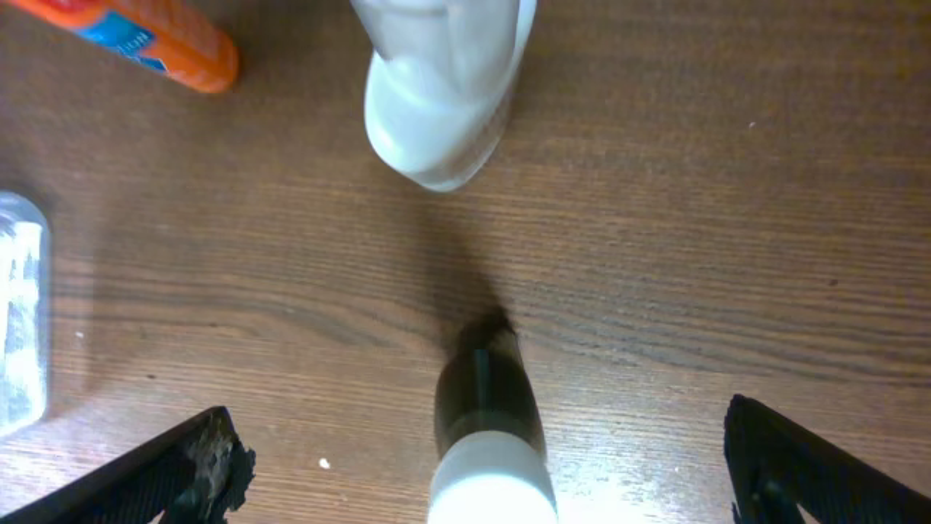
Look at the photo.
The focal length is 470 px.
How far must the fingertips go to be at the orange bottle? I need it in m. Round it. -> 0.16 m.
